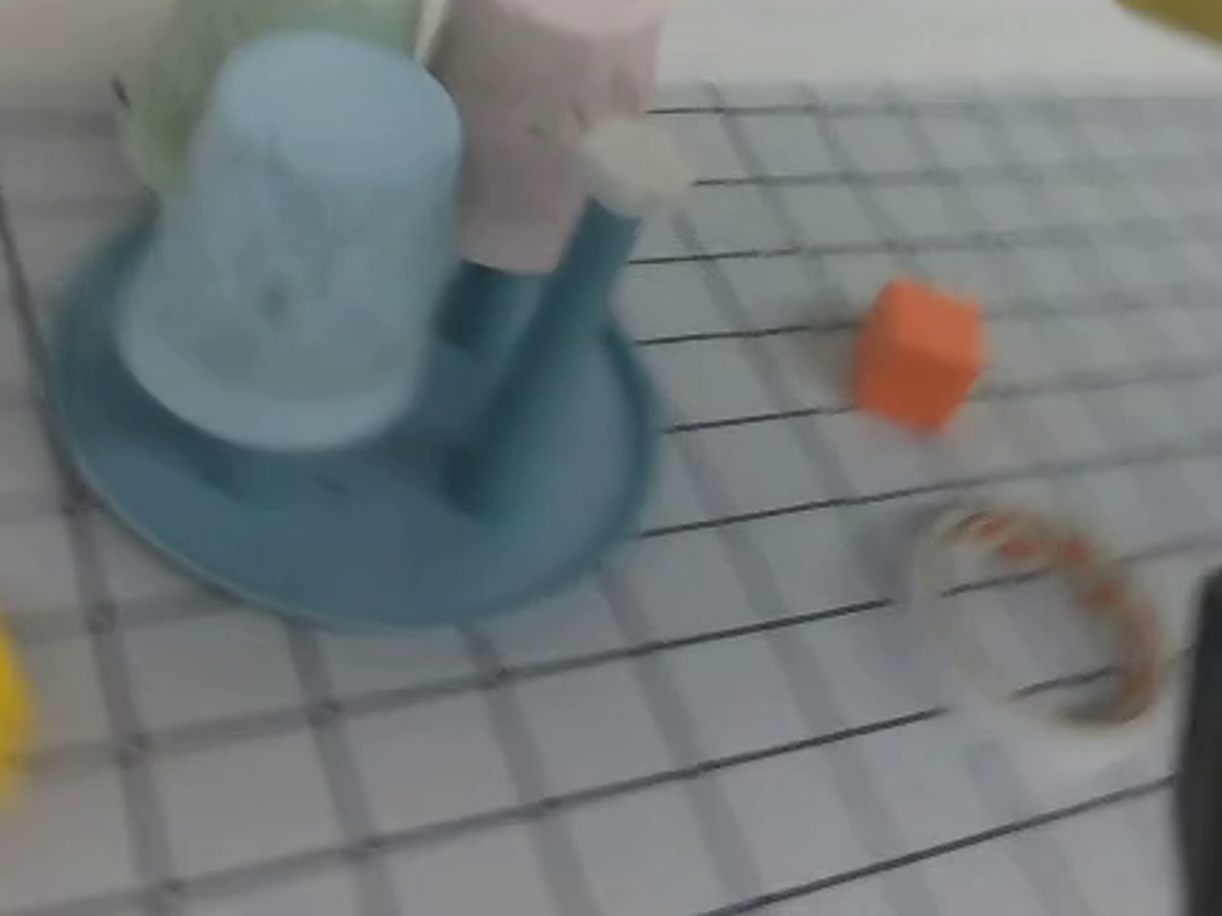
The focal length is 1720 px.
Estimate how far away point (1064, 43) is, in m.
0.816
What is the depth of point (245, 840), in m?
0.446
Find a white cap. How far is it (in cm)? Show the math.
Pixel: (639, 165)
Edges: (588, 167), (693, 167)
Apparent span = 693 - 588 = 105 px
Actual span: about 2.8 cm
Distance = focal length * actual span / apparent span = 1720 * 2.8 / 105 = 45.9 cm
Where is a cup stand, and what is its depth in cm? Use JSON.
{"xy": [404, 537], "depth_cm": 52.2}
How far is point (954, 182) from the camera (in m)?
0.763
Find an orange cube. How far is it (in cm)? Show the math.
Pixel: (917, 353)
Edges: (893, 421), (943, 291)
Apparent span = sqrt((943 - 893)^2 + (421 - 291)^2) = 139 px
Actual span: about 5.1 cm
Distance = focal length * actual span / apparent span = 1720 * 5.1 / 139 = 63.1 cm
